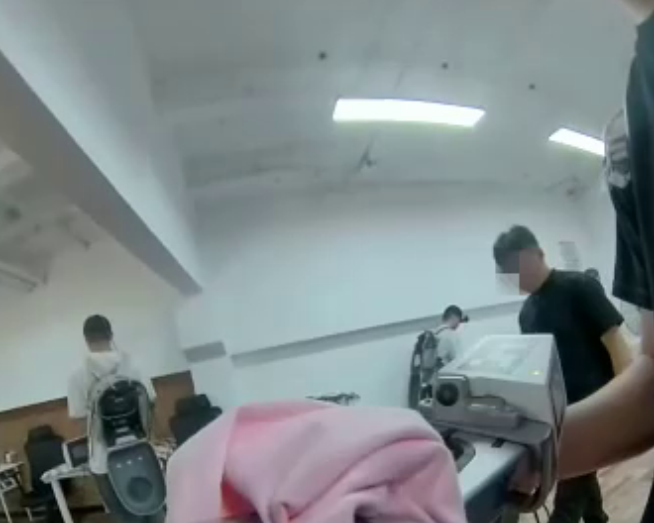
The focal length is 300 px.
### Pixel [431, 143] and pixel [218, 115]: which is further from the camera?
Pixel [431, 143], it's more distant.

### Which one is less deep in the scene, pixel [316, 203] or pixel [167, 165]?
Pixel [167, 165] is closer.

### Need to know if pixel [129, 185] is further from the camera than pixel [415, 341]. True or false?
False

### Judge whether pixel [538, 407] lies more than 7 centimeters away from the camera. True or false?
True

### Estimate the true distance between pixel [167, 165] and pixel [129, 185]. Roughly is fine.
Estimated: 100 centimeters.

